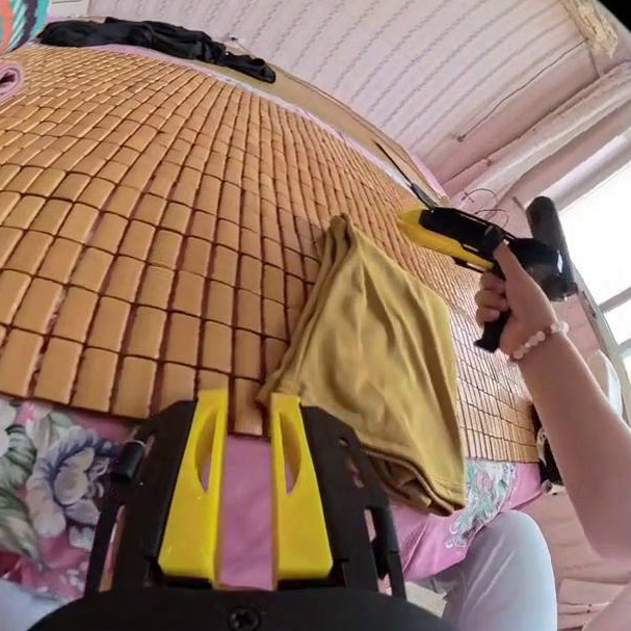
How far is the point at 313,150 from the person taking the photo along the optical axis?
0.60 meters

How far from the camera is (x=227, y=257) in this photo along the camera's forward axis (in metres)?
0.25

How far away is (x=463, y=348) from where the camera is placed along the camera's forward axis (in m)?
0.51

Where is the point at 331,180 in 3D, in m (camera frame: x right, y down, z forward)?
(0.037, -0.258, 0.547)

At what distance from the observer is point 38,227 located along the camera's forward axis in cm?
15.2

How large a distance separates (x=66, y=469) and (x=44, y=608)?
107mm

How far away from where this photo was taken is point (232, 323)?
21.6cm

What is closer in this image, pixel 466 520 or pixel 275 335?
pixel 275 335

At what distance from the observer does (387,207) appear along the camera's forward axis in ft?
2.17

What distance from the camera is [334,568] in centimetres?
5.1

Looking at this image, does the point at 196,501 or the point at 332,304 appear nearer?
the point at 196,501

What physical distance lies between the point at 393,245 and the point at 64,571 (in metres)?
0.61

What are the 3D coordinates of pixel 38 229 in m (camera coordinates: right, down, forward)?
(-0.192, -0.079, 0.151)

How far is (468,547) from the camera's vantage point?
33.6 centimetres

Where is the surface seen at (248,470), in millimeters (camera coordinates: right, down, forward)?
(-40, 96, 162)

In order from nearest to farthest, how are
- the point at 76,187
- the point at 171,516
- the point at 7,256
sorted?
the point at 171,516
the point at 7,256
the point at 76,187

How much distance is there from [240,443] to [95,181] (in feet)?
0.84

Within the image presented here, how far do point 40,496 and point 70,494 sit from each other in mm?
17

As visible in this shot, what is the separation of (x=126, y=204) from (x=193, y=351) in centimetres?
15.1

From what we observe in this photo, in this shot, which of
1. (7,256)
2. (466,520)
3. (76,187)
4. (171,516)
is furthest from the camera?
(466,520)

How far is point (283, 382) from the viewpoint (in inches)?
7.83

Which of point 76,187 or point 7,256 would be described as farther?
point 76,187

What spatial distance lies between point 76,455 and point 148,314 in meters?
0.10
